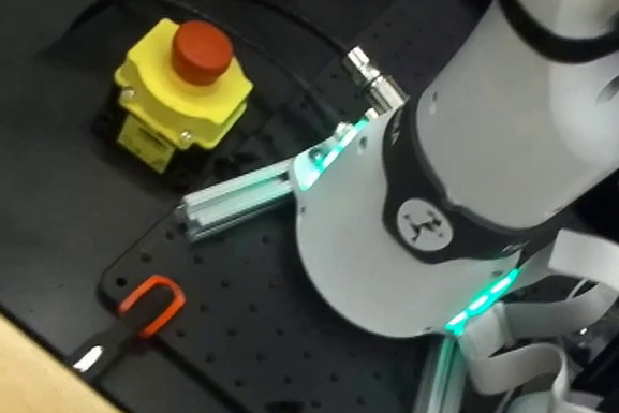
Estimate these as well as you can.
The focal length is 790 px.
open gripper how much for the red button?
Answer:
~3.7 centimeters.
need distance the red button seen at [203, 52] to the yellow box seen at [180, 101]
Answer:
~3.4 centimeters.
